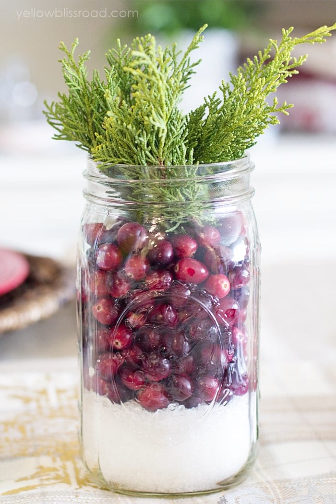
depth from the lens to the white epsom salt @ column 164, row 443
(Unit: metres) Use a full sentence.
Seen from the camera, the white epsom salt @ column 164, row 443 lies at a depth of 0.467 metres.
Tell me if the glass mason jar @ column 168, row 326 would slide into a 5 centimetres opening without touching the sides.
No
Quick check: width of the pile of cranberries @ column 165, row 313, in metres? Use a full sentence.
The pile of cranberries @ column 165, row 313 is roughly 0.091 metres across.
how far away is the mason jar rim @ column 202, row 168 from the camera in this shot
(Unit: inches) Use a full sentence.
The mason jar rim @ column 202, row 168 sits 17.6 inches from the camera.
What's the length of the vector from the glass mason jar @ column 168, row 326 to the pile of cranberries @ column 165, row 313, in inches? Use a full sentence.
The real-world distance between the glass mason jar @ column 168, row 326 and the pile of cranberries @ column 165, row 313 is approximately 0.3 inches.
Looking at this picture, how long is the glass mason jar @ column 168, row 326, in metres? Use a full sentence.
The true length of the glass mason jar @ column 168, row 326, not its pixel size, is 0.171 metres.
